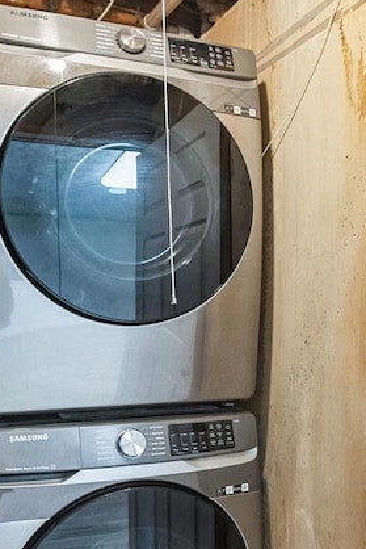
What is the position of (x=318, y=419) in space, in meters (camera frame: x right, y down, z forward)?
(0.34, 0.36, 1.41)

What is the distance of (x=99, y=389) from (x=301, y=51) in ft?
3.33

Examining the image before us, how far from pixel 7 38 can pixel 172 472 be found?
109 centimetres

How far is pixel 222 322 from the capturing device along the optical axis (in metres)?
1.51

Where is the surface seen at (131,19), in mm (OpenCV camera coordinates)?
(-208, -1028, 2387)

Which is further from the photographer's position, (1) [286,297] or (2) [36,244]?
(1) [286,297]

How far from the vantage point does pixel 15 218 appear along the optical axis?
1325mm

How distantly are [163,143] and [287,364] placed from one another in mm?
673

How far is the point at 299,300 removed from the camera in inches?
59.7

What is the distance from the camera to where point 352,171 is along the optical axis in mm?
1338

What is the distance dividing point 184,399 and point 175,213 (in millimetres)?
479

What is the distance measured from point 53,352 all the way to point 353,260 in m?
0.73

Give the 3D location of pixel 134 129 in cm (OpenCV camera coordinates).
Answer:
(-12, -36, 147)

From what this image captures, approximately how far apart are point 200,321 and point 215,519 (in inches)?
20.1

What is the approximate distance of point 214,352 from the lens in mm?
1492

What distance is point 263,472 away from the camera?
65.3 inches

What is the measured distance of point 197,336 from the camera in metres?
1.47

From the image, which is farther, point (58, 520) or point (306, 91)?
point (306, 91)

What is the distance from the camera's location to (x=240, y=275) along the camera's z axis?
153cm

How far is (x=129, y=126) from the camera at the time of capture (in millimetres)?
1463
